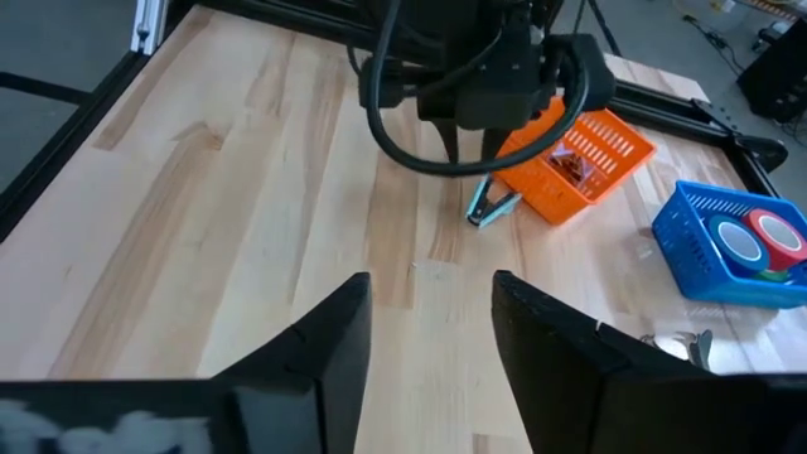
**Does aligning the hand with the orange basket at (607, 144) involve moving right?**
Yes.

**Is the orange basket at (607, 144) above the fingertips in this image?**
Yes.

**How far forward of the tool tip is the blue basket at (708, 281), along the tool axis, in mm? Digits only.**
225

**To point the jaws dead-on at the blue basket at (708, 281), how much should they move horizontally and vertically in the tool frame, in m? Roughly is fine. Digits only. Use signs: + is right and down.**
[0.26, 0.12]

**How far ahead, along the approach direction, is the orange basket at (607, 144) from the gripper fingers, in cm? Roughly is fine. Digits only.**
34

